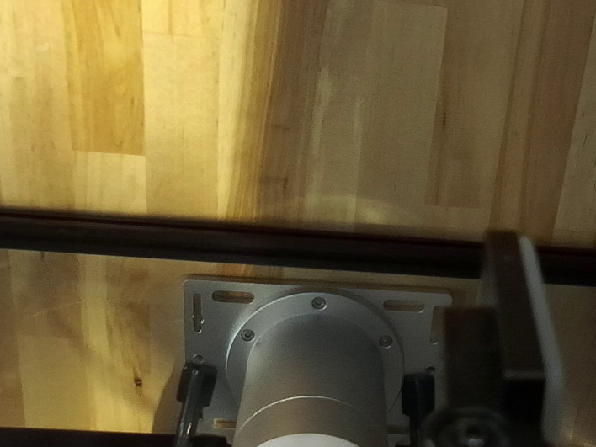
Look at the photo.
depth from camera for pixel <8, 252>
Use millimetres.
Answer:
623
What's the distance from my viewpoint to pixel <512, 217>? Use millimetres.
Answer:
599
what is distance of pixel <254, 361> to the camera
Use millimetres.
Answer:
554
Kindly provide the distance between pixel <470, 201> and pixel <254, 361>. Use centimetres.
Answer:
18.0
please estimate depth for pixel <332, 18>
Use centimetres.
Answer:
55.6
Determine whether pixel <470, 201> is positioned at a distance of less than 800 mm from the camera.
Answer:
Yes.
